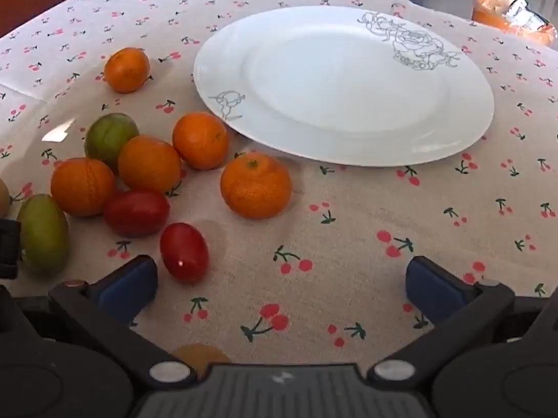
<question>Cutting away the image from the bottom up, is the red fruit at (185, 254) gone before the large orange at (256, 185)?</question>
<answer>yes</answer>
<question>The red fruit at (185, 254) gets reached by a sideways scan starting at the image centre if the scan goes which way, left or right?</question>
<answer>left</answer>
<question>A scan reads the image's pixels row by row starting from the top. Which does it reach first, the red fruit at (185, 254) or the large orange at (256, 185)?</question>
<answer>the large orange</answer>
